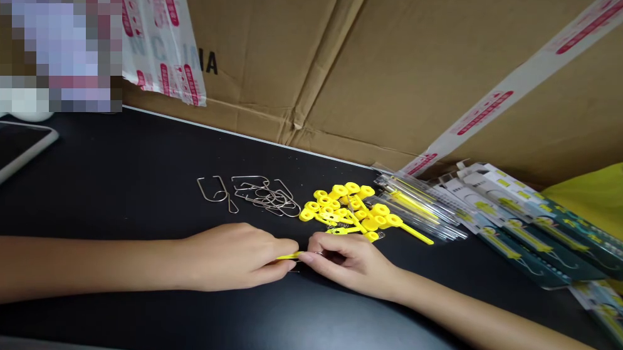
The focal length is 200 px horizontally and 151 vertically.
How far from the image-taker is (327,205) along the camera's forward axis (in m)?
0.30

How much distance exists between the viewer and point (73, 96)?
0.24 m

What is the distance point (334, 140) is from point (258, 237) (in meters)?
0.29

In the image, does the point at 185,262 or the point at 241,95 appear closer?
the point at 185,262

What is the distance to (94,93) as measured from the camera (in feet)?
0.83

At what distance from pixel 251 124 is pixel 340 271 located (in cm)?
33.5

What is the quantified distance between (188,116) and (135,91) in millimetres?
103

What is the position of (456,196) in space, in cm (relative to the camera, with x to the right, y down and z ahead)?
(24.9, 5.3, 40.7)

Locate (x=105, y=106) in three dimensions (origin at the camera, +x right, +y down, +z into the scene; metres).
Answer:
(-0.287, -0.128, 0.258)

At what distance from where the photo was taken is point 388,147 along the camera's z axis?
41.9 centimetres

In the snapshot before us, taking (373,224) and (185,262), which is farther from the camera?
(373,224)

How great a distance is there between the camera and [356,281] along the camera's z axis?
18.6 cm

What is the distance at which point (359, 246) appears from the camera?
0.20 metres

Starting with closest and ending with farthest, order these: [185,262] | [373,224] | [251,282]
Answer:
[185,262]
[251,282]
[373,224]

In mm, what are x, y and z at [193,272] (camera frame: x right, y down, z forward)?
(-89, 98, 131)

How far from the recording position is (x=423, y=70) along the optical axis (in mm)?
315

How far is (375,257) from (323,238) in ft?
0.18

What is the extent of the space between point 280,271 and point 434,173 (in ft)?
1.36

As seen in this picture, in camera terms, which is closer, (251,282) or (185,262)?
(185,262)

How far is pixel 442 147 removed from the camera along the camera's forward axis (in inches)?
16.38

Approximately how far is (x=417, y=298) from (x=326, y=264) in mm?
96

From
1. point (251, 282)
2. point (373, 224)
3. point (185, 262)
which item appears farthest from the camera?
point (373, 224)

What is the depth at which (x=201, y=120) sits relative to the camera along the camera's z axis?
0.36m
